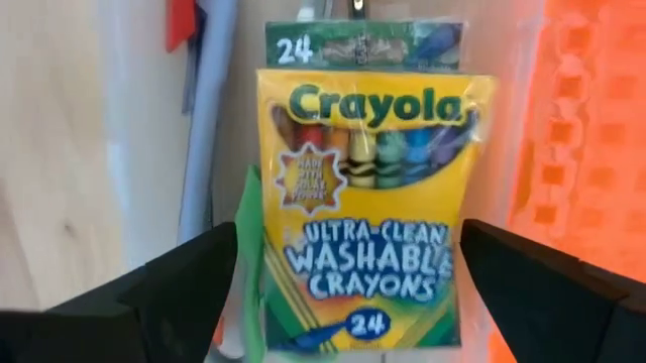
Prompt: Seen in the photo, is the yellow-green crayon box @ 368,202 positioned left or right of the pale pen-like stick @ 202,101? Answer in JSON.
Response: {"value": "right"}

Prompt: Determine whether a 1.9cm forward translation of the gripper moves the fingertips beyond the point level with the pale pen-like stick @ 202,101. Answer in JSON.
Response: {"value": false}

